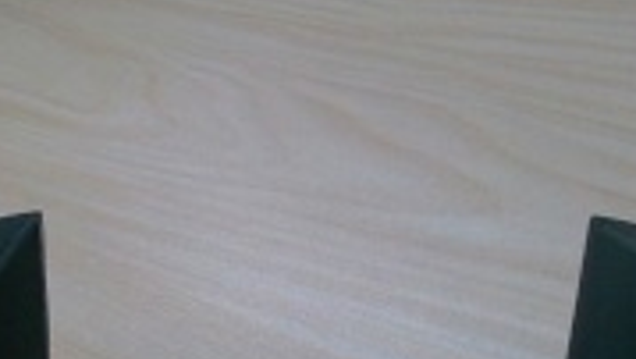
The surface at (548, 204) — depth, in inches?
7.2
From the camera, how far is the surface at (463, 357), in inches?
6.3
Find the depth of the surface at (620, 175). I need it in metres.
0.186
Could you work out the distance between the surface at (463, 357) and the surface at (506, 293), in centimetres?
1.8
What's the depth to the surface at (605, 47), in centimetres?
21.8
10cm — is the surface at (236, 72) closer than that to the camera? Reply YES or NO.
NO.
